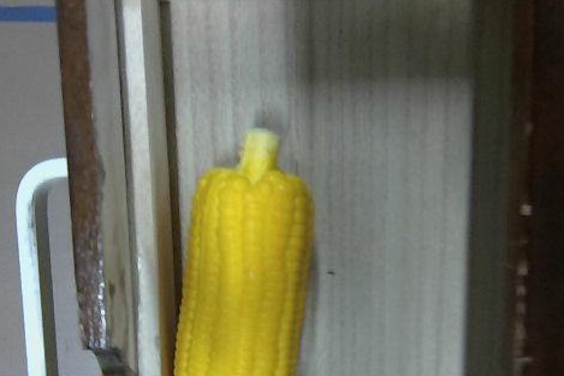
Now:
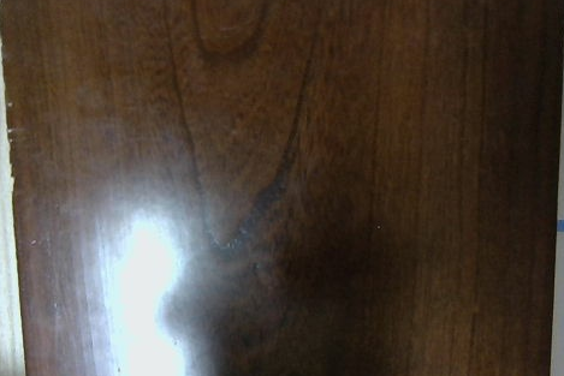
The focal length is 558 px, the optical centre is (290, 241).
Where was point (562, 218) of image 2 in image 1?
out of view
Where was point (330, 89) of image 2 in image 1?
out of view
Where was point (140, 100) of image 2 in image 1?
out of view
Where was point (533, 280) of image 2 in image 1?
out of view
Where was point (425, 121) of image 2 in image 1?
out of view
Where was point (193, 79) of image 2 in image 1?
out of view
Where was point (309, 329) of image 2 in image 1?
out of view
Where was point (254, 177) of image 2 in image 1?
out of view
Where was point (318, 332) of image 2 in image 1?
out of view
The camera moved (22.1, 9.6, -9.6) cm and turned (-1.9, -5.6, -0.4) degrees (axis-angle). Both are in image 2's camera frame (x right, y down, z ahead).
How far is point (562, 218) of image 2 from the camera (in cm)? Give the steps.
Match in image 1: out of view, so can't triangulate
Estimated depth ~ 47.8 cm
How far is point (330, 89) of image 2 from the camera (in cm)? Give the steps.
Match in image 1: out of view, so can't triangulate
Estimated depth ~ 26.0 cm
